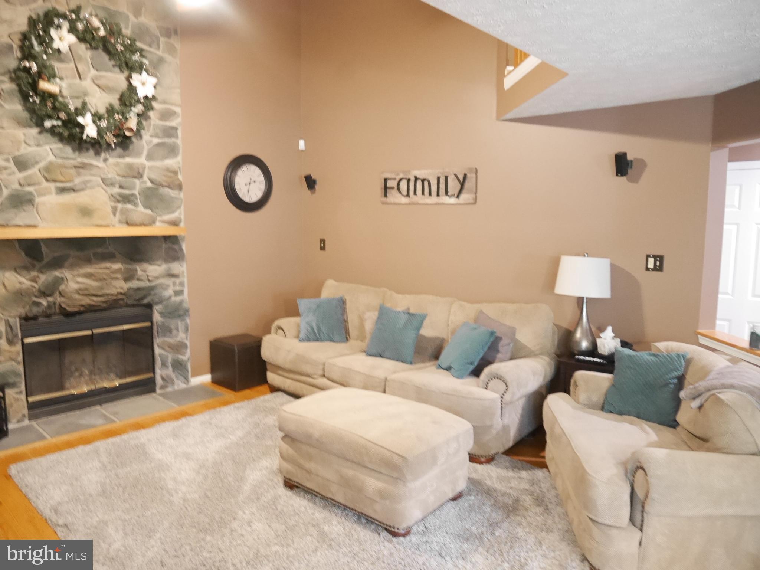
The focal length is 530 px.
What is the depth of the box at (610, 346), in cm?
364.6
